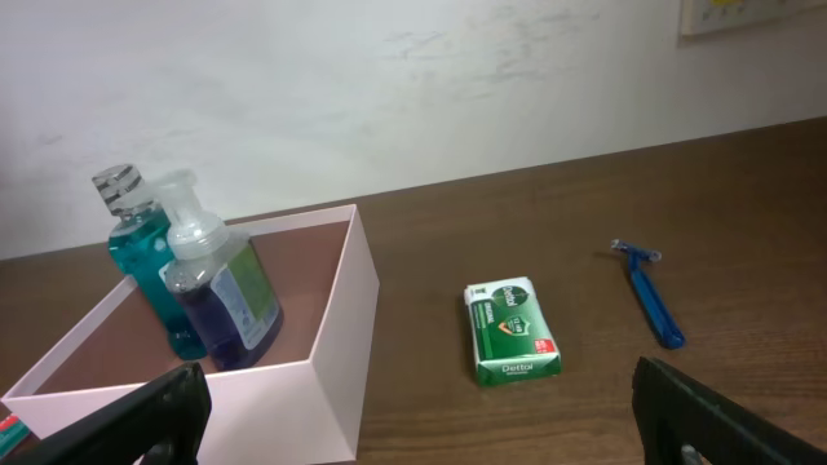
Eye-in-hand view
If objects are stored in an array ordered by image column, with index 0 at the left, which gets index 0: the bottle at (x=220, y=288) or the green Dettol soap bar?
The bottle.
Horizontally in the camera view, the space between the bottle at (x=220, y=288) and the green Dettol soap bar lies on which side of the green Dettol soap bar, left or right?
Left.
